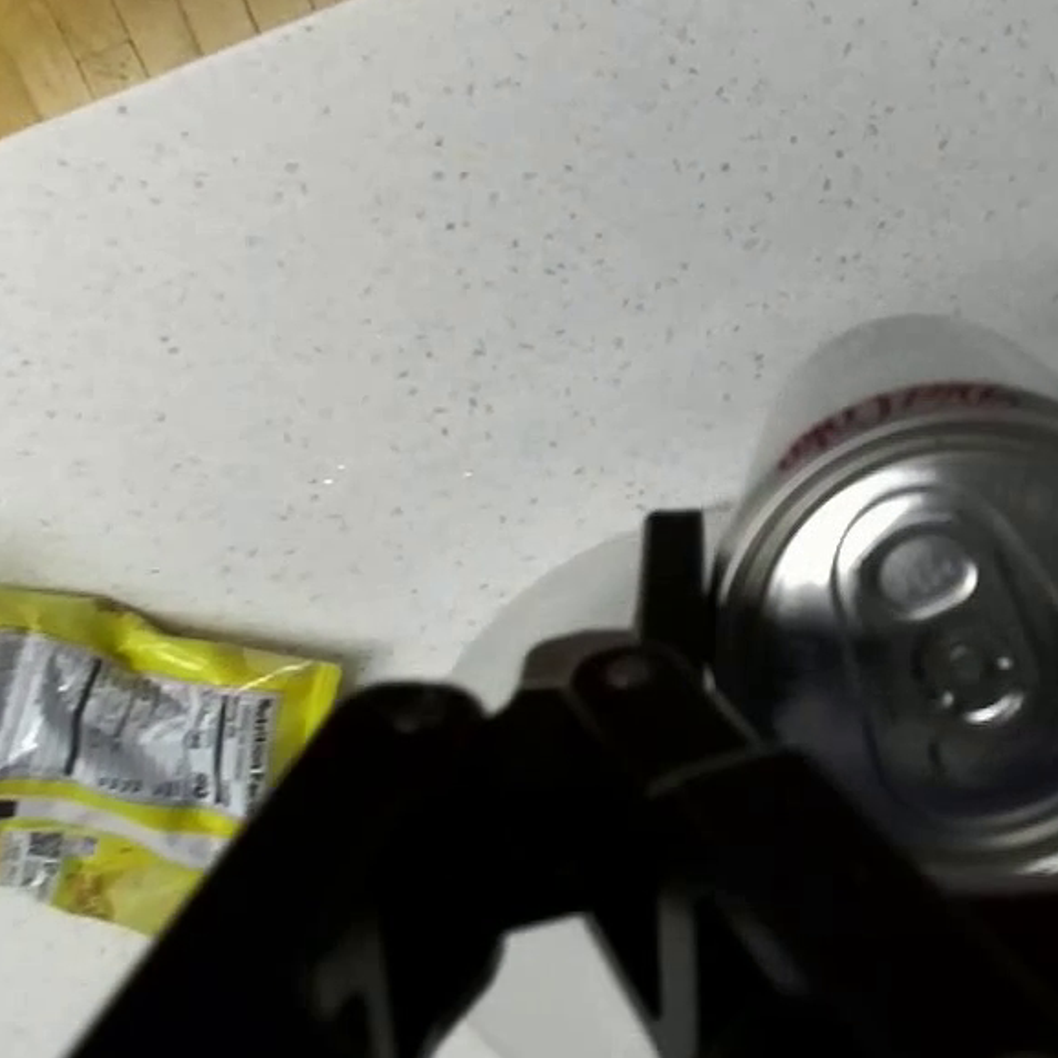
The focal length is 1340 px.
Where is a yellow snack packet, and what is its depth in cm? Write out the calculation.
Position in the image: (72, 745)
Endpoints: (20, 892), (100, 601)
Size in the image = sqrt((100 - 20)^2 + (892 - 601)^2) = 302 px
True size: about 9.7 cm
Depth = focal length * true size / size in the image = 1340 * 9.7 / 302 = 43.0 cm
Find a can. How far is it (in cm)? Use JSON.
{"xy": [974, 621], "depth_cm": 14.8}
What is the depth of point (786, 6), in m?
0.40
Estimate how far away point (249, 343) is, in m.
0.43
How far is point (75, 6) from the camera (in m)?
1.29
